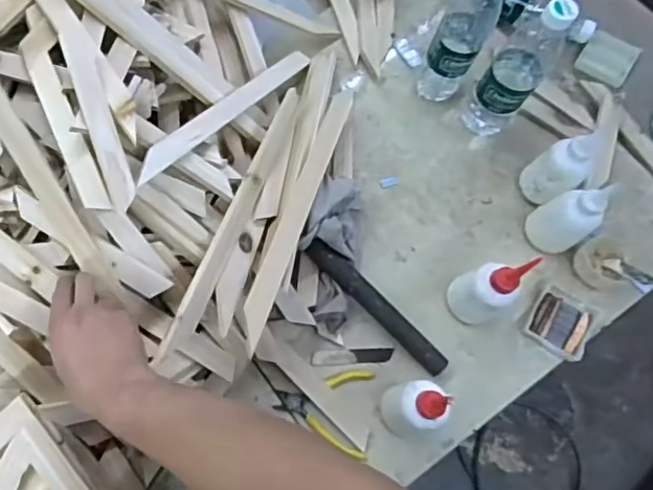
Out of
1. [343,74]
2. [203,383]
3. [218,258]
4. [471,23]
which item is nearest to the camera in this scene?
[218,258]

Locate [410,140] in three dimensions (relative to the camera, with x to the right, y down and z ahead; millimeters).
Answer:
(113, -147, 865)

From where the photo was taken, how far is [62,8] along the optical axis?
618 millimetres

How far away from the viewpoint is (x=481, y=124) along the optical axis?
88.5 centimetres

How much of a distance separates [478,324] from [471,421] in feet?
0.389

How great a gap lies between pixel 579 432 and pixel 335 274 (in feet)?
3.104

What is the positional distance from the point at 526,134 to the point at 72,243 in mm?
644

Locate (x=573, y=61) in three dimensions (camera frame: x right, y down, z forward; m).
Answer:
(0.363, -0.277, 0.963)

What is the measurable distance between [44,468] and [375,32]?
2.410 ft

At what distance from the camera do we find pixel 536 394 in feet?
4.722

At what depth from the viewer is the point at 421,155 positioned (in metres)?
0.865

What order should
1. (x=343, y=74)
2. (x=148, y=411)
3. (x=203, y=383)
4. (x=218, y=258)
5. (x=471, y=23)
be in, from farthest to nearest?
(x=343, y=74)
(x=471, y=23)
(x=203, y=383)
(x=218, y=258)
(x=148, y=411)

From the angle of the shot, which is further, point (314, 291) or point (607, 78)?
point (607, 78)

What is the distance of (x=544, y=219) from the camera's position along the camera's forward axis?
80.1 cm

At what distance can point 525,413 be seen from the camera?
142.3 centimetres

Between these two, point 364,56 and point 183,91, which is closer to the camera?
point 183,91

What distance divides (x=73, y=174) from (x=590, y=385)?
1.302 m

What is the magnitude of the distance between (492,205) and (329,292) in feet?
0.893

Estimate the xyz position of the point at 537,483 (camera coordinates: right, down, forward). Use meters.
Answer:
(0.439, 0.510, 1.372)

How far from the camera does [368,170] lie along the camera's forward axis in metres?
0.841

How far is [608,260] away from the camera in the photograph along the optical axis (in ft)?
2.714

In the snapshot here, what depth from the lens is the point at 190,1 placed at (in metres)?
0.783

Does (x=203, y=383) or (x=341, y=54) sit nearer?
(x=203, y=383)
